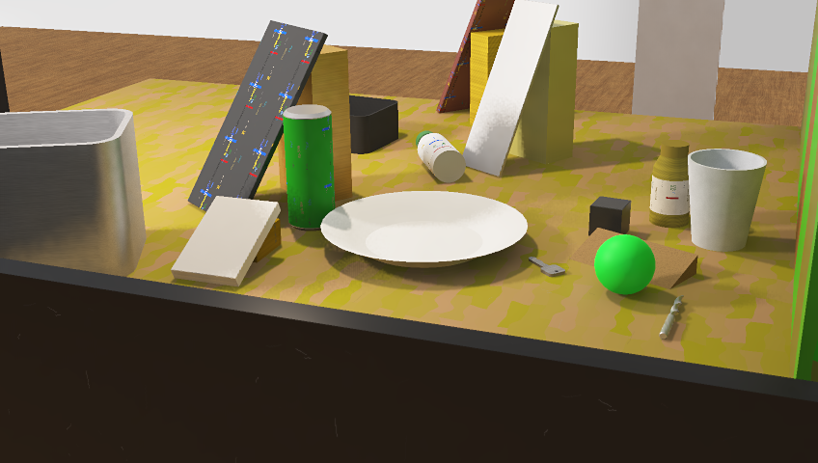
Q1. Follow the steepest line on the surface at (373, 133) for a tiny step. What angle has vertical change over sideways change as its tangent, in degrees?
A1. 90

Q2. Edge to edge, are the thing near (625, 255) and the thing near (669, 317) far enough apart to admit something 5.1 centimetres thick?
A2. No.

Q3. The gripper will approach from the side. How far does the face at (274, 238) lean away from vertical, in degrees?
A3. 0

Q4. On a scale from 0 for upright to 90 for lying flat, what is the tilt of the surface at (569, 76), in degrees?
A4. 0

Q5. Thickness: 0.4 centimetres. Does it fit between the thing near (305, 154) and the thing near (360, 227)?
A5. Yes.

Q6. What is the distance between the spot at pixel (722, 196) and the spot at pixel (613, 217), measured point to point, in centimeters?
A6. 11.7

